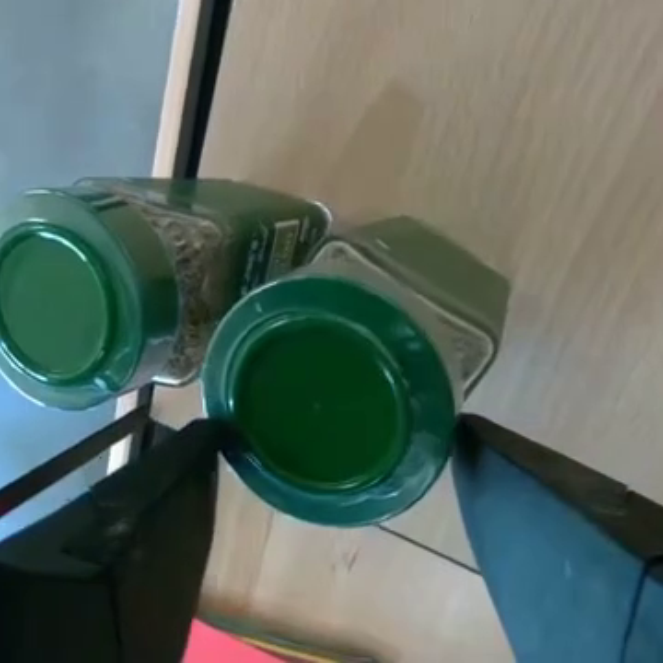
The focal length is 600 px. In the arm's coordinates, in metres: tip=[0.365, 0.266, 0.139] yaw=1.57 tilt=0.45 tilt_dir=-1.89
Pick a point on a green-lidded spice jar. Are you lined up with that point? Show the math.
Green-lidded spice jar: pixel (352, 352)
Where the gripper would land: (335, 440)
Gap right in the picture ≈ 0.008 m
Gap up in the picture ≈ 0.021 m
Picture right, in the arm's axes = (cos(yaw), sin(yaw)) = (cos(1.57), sin(1.57)) = (0.001, 1.000)
Picture up, in the arm's axes = (-sin(yaw), cos(yaw)) = (-1.000, 0.001)
Move = gap right × picture right + gap up × picture up = 0.008 × (0.001, 1.000) + 0.021 × (-1.000, 0.001) = (-0.021, 0.008) m
New position = tip + move = (0.365, 0.266) + (-0.021, 0.008) = (0.344, 0.274) m
Distance to move = √((-0.021)² + 0.008²) = 0.022 m
Lined up (within 0.02 m)? 0.022 ≥ 0.02, so no
